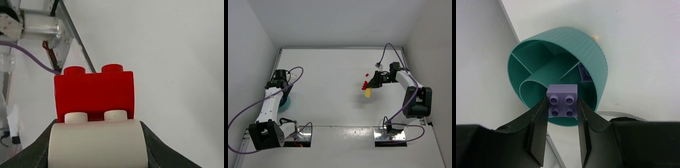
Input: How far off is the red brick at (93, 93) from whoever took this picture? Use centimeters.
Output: 11.7 cm
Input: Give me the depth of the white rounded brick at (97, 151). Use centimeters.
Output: 9.9 cm
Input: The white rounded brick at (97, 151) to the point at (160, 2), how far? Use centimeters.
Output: 29.4 cm
